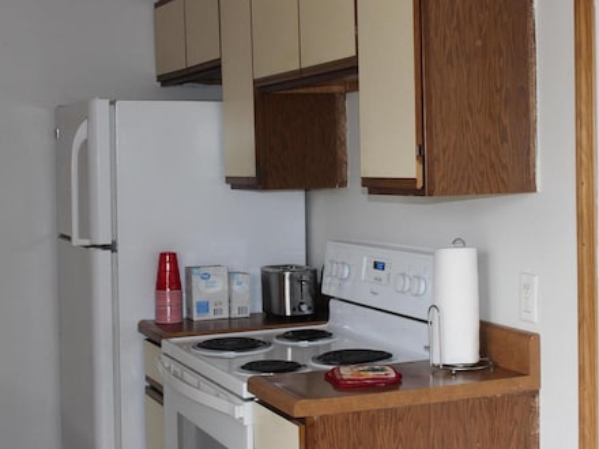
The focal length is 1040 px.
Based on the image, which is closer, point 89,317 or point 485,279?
point 485,279

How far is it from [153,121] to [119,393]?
0.93 metres

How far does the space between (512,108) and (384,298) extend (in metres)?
0.81

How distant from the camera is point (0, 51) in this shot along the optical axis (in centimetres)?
410

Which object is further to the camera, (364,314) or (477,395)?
(364,314)

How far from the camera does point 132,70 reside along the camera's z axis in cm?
427

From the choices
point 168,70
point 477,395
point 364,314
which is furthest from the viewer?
point 168,70

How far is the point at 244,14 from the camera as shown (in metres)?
3.38

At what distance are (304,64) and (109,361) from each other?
50.3 inches

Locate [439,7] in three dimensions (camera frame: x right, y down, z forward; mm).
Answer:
(326, -508, 2436)

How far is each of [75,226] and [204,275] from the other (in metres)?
0.55

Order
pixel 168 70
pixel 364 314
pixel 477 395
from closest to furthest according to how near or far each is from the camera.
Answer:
pixel 477 395 → pixel 364 314 → pixel 168 70

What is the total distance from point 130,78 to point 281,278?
1229 mm

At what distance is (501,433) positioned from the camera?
2577 mm

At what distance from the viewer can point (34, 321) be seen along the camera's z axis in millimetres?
4198

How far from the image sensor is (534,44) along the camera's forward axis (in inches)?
100

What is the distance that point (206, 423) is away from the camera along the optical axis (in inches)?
115

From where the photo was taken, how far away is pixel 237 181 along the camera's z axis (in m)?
3.52

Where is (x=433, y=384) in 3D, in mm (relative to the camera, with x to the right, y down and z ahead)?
(322, 384, 2515)

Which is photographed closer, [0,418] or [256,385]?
[256,385]

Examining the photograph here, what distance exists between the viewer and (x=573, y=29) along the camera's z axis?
239 cm

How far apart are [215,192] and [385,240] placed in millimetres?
681

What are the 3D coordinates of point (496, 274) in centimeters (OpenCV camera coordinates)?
(51, 13, 272)
